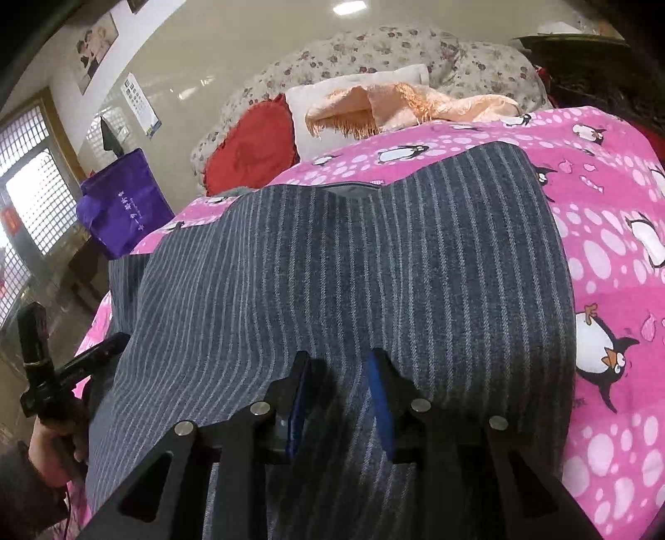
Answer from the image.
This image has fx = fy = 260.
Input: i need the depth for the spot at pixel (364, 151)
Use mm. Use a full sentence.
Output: The distance between the lens and the spot at pixel (364, 151) is 267 millimetres.
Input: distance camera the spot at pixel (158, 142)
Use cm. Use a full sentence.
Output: The depth of the spot at pixel (158, 142) is 112.9 centimetres.
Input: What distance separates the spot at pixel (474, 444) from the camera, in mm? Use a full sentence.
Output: The spot at pixel (474, 444) has a depth from the camera of 59 millimetres.
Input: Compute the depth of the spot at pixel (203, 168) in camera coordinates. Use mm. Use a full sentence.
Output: The distance from the camera to the spot at pixel (203, 168) is 867 millimetres.
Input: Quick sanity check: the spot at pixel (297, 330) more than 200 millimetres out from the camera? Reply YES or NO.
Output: NO
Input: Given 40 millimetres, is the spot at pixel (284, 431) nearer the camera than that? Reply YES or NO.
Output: NO
